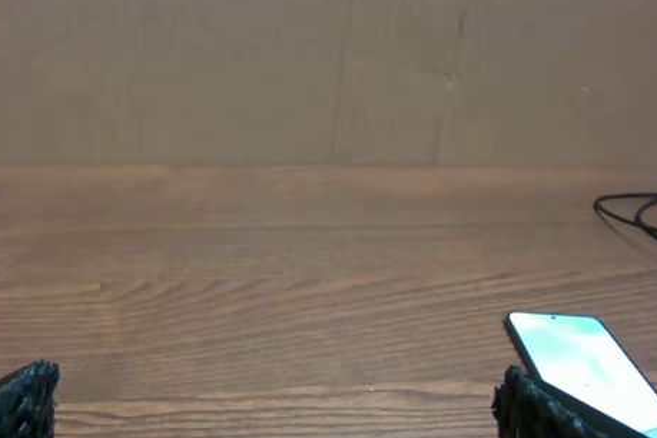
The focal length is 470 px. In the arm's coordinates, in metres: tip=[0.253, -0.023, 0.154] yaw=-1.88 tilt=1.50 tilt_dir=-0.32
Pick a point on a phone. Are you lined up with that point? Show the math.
Phone: at (571, 351)
Going straight down, the gripper lands: below the image
Offset right in the image ≈ 0.220 m
Offset up in the image ≈ 0.178 m
Image right, in the arm's axes = (cos(yaw), sin(yaw)) = (cos(-1.88), sin(-1.88)) = (-0.304, -0.953)
Image up, in the arm's axes = (-sin(yaw), cos(yaw)) = (0.953, -0.304)
Move = offset right × image right + offset up × image up = 0.220 × (-0.304, -0.953) + 0.178 × (0.953, -0.304) = (0.103, -0.264) m
Goal = tip + move = (0.253, -0.023) + (0.103, -0.264) = (0.356, -0.287) m
Distance to move = √(0.103² + (-0.264)²) = 0.283 m
Lined up (within 0.02 m)? 0.283 ≥ 0.02, so no
